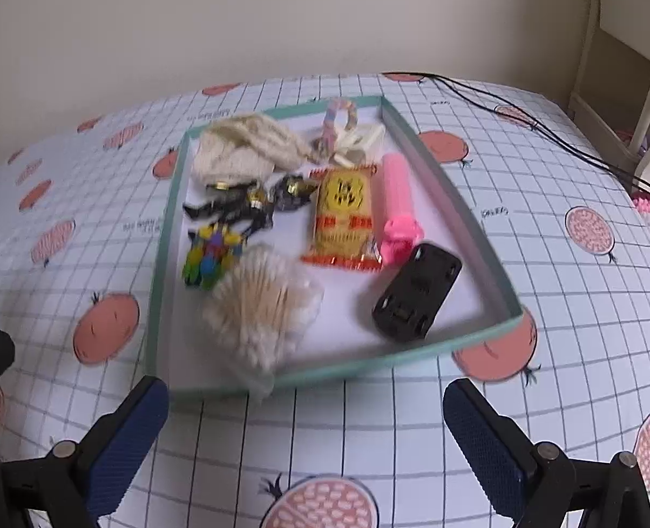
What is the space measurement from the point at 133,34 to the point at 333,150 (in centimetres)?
51.3

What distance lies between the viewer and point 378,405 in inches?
7.10

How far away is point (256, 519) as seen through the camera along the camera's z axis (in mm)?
141

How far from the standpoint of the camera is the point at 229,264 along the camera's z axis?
211mm

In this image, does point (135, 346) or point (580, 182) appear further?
point (580, 182)

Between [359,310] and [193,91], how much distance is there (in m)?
0.546

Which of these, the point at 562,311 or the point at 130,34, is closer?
the point at 562,311

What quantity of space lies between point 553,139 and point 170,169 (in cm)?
48.2

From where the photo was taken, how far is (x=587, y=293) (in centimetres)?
21.2

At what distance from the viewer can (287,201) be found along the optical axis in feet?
0.823

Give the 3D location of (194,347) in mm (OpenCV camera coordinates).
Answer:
(-88, 56, 207)

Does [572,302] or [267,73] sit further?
[267,73]

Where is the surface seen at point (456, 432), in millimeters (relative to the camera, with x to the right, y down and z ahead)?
(46, 56, 95)

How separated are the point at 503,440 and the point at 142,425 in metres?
0.102

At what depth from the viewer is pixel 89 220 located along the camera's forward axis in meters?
0.308

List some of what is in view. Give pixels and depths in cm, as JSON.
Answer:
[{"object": "cotton swab bag", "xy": [262, 309], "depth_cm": 17.7}, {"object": "toy car", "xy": [415, 298], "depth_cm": 19.2}, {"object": "tray", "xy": [453, 204], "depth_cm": 24.8}]

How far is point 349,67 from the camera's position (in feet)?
1.678

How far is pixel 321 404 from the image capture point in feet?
0.601
